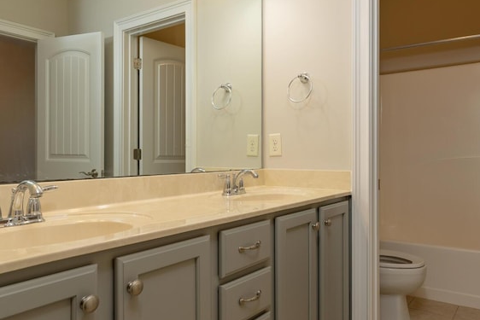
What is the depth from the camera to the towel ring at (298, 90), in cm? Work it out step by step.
Edge pixels: (300, 73), (300, 104)
True size across the view ≈ 16.1 cm
Size in pixels = 104 − 73 = 31 px
Focal length ≈ 390 px
Depth = focal length × true size ÷ size in pixels = 390 × 16.1 ÷ 31 = 202.5 cm
